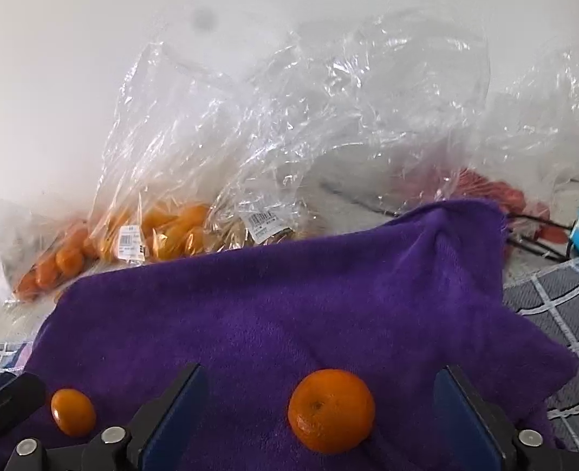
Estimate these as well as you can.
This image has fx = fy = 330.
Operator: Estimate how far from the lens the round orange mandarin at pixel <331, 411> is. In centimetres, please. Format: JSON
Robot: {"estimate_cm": 13.1}
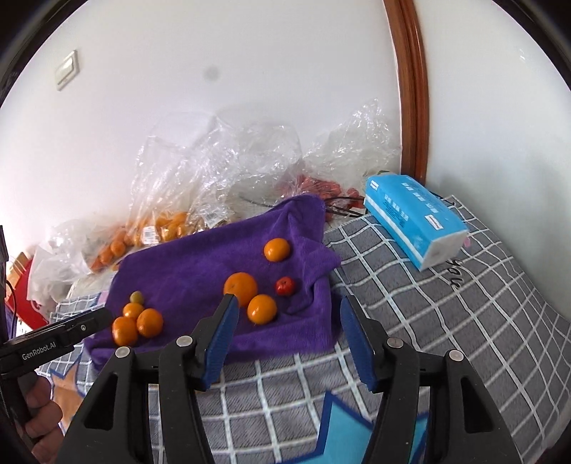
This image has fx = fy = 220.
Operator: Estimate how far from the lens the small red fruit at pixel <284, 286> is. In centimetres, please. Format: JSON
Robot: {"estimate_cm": 25.4}
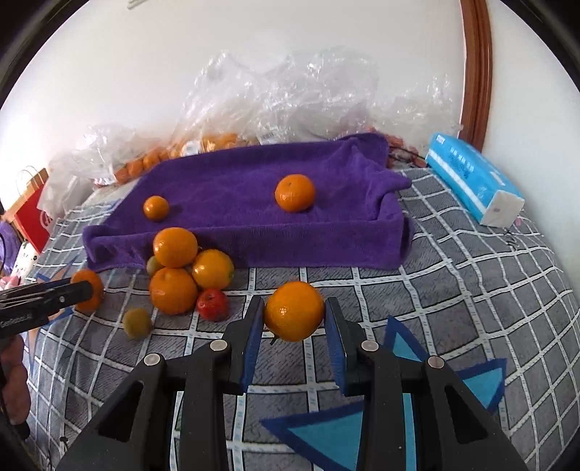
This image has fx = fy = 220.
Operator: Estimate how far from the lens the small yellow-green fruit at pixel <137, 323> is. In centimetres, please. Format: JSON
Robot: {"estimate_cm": 13.3}
